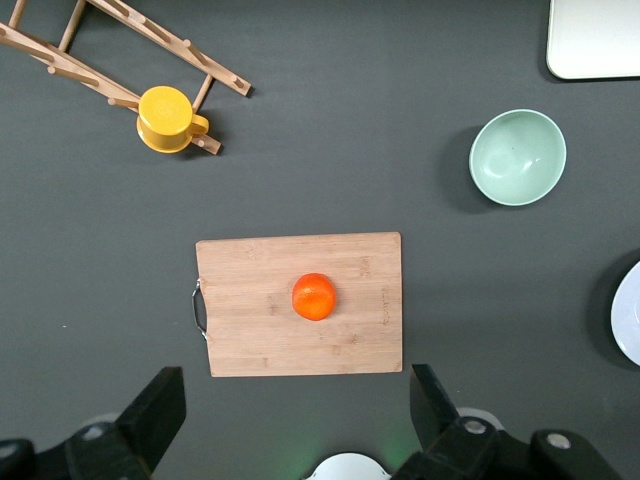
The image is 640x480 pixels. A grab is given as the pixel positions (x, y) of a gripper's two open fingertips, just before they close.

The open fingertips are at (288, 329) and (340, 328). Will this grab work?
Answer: No

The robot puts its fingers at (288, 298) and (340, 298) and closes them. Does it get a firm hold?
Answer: Yes

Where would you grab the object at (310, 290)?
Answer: [[287, 291], [341, 301]]

